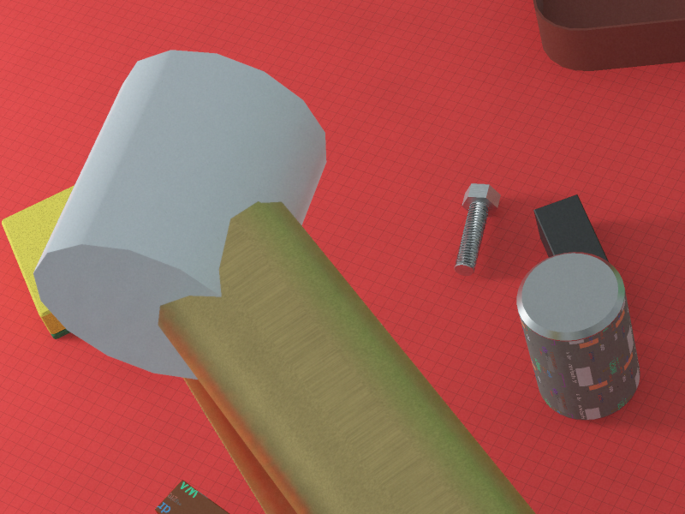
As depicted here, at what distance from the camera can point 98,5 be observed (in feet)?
5.780

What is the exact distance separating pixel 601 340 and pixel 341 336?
18.92 inches

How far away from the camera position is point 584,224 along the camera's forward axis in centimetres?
144.4

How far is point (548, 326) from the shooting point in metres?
1.308

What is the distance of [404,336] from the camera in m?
1.466

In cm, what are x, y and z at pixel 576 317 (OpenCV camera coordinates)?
(15.8, 4.1, 130.7)

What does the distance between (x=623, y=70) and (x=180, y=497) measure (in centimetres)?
52.9

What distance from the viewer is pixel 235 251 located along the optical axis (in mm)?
886

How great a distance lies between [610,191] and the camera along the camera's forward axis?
150.5 centimetres

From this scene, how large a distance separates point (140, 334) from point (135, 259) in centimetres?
6.8

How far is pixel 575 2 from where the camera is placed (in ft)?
5.339

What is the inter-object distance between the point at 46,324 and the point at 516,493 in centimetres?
75.2

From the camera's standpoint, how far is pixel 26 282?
153.8cm

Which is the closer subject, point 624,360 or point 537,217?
point 624,360

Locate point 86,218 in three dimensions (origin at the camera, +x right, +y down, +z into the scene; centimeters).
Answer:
(-11.8, -1.8, 89.1)

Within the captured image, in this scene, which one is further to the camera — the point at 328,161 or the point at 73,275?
the point at 328,161
